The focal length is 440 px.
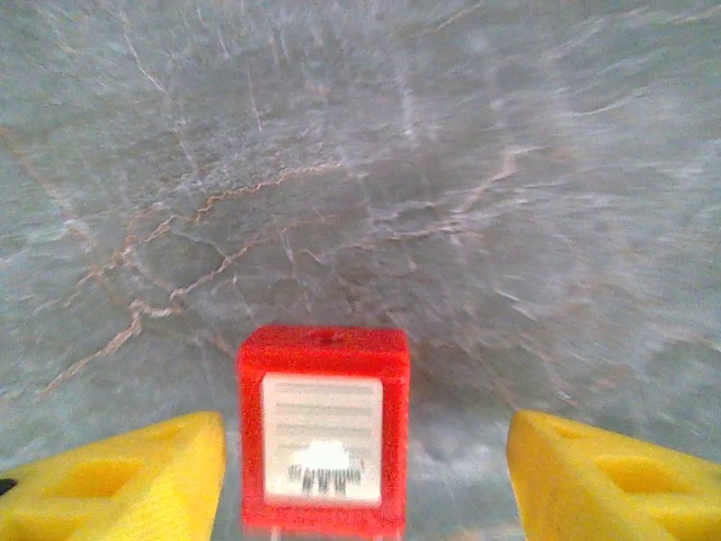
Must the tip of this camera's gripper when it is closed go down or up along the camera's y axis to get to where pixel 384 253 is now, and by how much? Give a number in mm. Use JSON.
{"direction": "up", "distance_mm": 39}

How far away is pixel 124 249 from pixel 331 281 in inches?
2.25

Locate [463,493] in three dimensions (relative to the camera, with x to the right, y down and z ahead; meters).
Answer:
(0.027, 0.061, 0.119)

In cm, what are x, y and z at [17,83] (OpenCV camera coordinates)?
(-9.1, -4.8, 11.5)

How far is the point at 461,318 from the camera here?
11.3 centimetres

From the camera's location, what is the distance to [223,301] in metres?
0.118

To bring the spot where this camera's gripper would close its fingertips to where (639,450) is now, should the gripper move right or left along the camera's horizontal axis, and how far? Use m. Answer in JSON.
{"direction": "right", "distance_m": 0.045}

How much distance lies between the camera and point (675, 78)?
102 millimetres

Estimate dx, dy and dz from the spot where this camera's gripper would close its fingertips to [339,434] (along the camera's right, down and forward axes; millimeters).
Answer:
(-6, 2, 5)

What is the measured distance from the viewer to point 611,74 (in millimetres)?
103

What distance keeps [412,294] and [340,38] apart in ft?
0.215

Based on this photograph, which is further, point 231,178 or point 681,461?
point 231,178

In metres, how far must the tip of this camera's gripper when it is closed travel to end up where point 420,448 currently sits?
0.032

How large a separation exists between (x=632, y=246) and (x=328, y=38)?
9.0 cm

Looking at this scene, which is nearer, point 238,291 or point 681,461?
point 681,461

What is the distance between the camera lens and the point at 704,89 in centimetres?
10.2

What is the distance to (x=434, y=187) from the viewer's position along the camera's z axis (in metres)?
0.109

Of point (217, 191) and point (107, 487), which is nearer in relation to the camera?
point (107, 487)

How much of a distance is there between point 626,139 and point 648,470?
74mm

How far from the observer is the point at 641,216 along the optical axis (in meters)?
0.106

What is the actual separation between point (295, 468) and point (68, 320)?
0.077 meters

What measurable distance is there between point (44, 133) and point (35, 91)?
1.1 cm

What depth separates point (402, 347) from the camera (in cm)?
10.2

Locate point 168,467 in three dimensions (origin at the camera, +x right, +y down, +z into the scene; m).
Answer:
(-0.031, 0.032, 0.069)

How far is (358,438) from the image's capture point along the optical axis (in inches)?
3.86
